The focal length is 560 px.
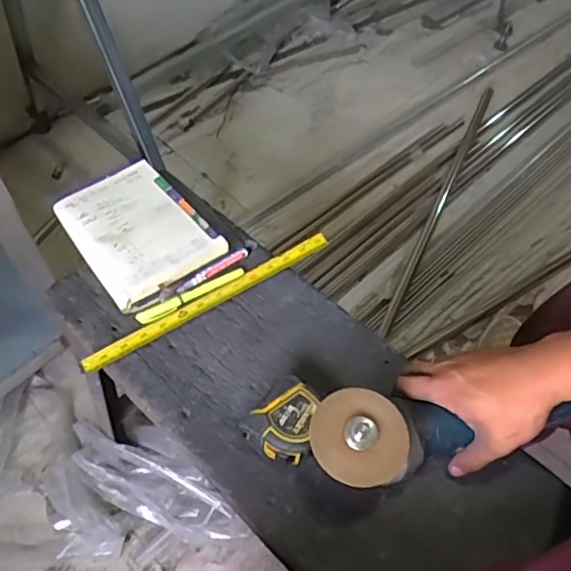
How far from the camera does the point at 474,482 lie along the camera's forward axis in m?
0.563

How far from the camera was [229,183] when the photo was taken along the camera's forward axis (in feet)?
4.577

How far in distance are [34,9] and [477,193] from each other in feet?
3.321

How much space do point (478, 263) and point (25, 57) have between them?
104.9 centimetres

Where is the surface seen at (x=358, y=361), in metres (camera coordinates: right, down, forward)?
(0.084, 0.089, 0.650)

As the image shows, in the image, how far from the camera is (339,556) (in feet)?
1.753

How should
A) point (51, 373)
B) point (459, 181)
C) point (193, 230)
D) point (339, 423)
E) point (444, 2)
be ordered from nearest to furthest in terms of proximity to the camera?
point (339, 423) → point (193, 230) → point (51, 373) → point (459, 181) → point (444, 2)

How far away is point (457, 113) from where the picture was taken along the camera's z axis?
57.58 inches

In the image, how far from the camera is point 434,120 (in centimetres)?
144.0

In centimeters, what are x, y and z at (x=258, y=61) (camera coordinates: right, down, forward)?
(-7.5, -61.6, 153.5)

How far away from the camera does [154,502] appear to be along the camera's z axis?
0.896m

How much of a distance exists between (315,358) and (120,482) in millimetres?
445

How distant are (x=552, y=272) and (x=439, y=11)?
3.190 feet

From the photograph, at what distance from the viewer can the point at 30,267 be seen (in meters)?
0.770

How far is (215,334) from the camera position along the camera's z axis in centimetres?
66.3

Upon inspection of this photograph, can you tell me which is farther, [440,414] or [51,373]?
[51,373]

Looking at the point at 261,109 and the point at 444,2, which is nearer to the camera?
the point at 261,109

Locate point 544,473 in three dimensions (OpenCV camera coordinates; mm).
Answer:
(265, 192, 572)

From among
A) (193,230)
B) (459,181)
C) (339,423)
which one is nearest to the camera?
(339,423)

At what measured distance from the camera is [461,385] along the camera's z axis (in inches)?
20.92

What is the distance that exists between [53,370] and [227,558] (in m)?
0.467

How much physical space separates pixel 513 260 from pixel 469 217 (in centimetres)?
13.6
